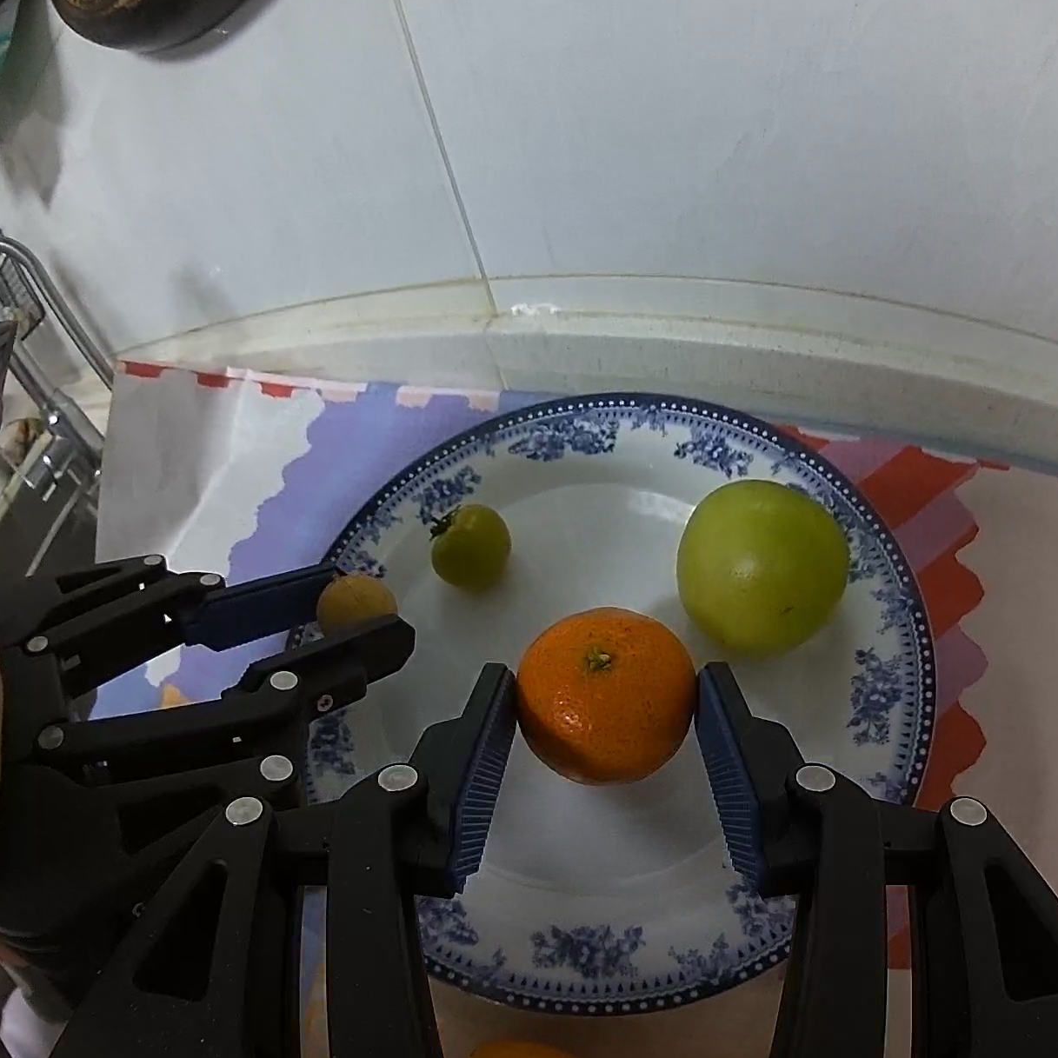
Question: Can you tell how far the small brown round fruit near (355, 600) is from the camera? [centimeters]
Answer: 15.0 cm.

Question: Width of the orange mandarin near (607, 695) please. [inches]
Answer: 1.5 in.

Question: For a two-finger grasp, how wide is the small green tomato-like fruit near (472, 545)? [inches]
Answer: 1.1 in.

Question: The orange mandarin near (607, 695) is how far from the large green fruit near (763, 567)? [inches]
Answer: 2.1 in.

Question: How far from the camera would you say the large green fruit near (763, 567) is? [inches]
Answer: 5.1 in.

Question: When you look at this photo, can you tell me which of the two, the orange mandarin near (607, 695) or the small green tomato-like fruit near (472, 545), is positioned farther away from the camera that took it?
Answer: The small green tomato-like fruit.

